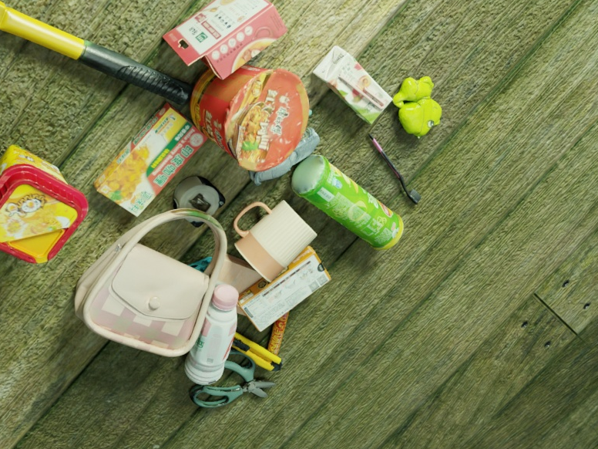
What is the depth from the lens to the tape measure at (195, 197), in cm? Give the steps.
Opposite edges: (172, 198), (224, 198)
Actual span across the view ≈ 7.8 cm
Span in the image = 224 − 172 = 52 px
Focal length ≈ 710 px
Depth = focal length × actual span / span in the image = 710 × 7.8 / 52 = 106.5 cm
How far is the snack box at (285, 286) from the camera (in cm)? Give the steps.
Opposite edges: (239, 312), (318, 255)
Actual span across the view ≈ 16.2 cm
Span in the image = √((318 − 239)² + (312 − 255)²) = 97 px
Depth = focal length × actual span / span in the image = 710 × 16.2 / 97 = 118.6 cm
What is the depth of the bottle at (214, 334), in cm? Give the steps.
Opposite edges: (231, 285), (198, 384)
Actual span across the view ≈ 17.0 cm
Span in the image = √((231 − 198)² + (384 − 285)²) = 104 px
Depth = focal length × actual span / span in the image = 710 × 17.0 / 104 = 116.1 cm
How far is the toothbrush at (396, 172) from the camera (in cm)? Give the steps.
Opposite edges: (368, 136), (419, 201)
Actual span across the view ≈ 13.8 cm
Span in the image = √((419 − 368)² + (201 − 136)²) = 83 px
Depth = focal length × actual span / span in the image = 710 × 13.8 / 83 = 118.0 cm
